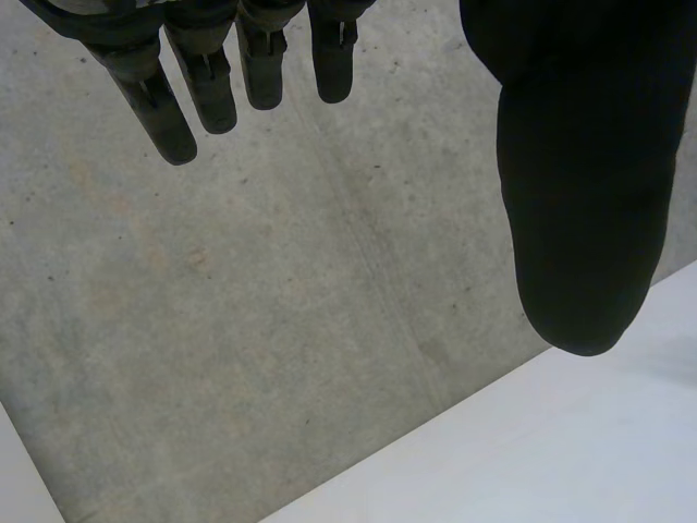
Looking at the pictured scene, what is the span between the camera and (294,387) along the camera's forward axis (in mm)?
679

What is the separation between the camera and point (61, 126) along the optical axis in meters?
0.61

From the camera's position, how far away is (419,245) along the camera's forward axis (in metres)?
0.73

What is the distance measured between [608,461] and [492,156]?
514 millimetres

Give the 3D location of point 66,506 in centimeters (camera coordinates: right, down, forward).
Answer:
(-40.3, 34.4, 60.5)

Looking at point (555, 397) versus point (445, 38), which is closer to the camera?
point (555, 397)

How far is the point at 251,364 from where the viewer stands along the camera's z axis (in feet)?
2.18

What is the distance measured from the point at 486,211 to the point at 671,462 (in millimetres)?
453

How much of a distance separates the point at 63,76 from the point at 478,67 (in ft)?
2.19

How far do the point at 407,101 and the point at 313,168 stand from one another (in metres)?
0.20

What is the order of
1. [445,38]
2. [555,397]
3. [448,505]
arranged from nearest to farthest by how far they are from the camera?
1. [448,505]
2. [555,397]
3. [445,38]

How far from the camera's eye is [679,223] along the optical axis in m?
0.85

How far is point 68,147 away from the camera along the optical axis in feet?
2.02

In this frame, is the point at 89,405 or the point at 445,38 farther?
the point at 445,38

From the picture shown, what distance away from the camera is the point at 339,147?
704 millimetres

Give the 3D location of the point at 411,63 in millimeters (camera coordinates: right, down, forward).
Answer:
(106, -348, 735)

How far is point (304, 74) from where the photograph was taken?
0.69 m

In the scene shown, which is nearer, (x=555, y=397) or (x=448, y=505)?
(x=448, y=505)

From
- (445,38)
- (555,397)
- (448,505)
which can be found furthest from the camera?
(445,38)

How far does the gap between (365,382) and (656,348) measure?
43.5cm

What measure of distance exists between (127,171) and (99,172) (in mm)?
39

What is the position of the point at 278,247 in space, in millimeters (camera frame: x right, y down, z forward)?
(-113, -27, 679)

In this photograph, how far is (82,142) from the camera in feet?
2.04
